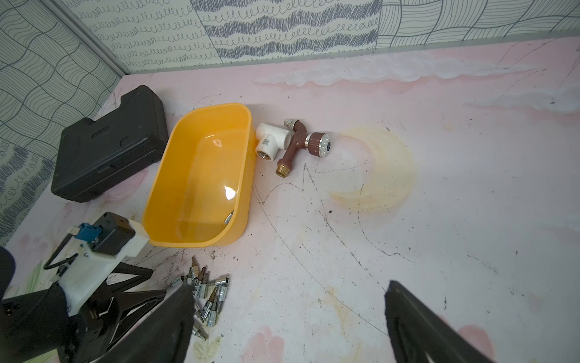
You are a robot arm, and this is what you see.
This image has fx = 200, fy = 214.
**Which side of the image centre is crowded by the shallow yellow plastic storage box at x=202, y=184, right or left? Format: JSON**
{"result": "left"}

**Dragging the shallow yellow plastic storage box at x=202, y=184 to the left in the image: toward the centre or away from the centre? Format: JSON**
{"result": "away from the centre"}

